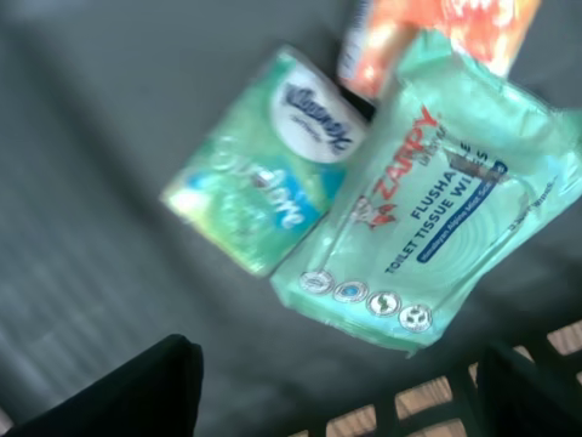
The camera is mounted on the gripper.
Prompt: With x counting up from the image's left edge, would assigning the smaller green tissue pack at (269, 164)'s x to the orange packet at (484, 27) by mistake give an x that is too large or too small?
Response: too small

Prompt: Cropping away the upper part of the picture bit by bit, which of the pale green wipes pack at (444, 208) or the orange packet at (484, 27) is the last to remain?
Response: the pale green wipes pack

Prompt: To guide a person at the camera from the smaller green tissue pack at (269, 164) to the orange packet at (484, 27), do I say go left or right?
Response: right

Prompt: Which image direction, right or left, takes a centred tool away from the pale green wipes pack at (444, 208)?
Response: left

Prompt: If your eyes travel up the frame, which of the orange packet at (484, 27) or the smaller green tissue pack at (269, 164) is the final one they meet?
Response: the orange packet

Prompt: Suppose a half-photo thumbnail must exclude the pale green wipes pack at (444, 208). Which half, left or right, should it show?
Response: left

